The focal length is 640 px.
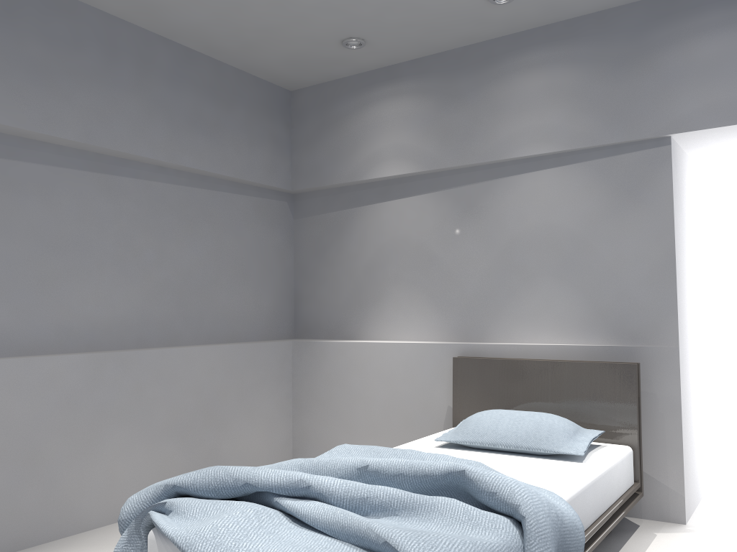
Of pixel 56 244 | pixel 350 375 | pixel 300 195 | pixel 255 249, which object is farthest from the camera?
pixel 300 195

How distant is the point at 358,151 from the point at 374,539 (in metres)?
3.13

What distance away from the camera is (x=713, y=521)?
328cm

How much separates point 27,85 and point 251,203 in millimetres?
1676

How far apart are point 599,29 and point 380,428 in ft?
8.82

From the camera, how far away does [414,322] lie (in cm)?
421

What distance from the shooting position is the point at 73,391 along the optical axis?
10.6ft

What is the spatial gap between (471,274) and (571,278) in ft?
2.05

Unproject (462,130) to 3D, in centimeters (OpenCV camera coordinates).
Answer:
(58, -91, 397)

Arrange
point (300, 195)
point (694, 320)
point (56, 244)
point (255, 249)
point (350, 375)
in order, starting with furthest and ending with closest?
point (300, 195)
point (255, 249)
point (350, 375)
point (694, 320)
point (56, 244)

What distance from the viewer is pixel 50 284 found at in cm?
329

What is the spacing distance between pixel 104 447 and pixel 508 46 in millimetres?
3217

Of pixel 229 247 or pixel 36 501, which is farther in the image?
pixel 229 247

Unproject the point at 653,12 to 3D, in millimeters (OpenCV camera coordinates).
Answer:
(1512, -1398, 3382)

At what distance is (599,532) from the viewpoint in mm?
2626

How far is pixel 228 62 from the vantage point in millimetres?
4207

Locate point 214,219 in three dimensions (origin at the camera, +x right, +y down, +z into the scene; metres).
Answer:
(-1.02, -0.37, 4.21)

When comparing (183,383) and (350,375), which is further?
(350,375)

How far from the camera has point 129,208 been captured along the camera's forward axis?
3693 mm

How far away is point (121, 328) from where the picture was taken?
3.62 m

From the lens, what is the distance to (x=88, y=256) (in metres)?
3.47

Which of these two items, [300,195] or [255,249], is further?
[300,195]

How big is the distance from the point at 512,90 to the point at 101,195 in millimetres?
2445
